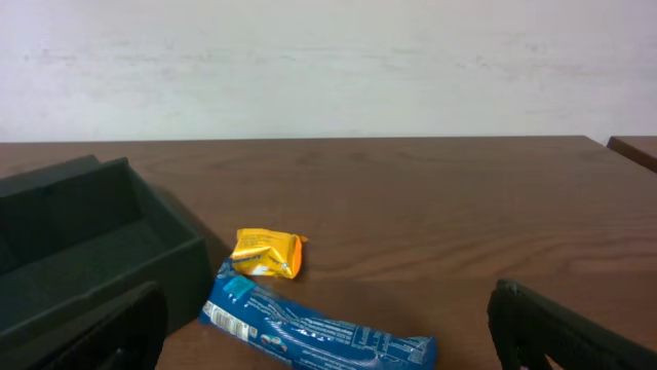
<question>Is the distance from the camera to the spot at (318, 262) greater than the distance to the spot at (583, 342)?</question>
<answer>Yes</answer>
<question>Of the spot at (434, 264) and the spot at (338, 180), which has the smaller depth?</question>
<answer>The spot at (434, 264).</answer>
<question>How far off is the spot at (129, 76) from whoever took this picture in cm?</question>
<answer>Roughly 55.2 cm from the viewpoint.</answer>
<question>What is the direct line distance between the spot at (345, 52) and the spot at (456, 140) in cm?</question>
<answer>approx 25.3 cm</answer>
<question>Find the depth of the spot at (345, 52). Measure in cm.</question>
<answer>The spot at (345, 52) sits about 54.7 cm away.</answer>
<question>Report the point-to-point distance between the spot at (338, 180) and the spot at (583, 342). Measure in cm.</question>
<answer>Estimated: 41.7 cm.</answer>
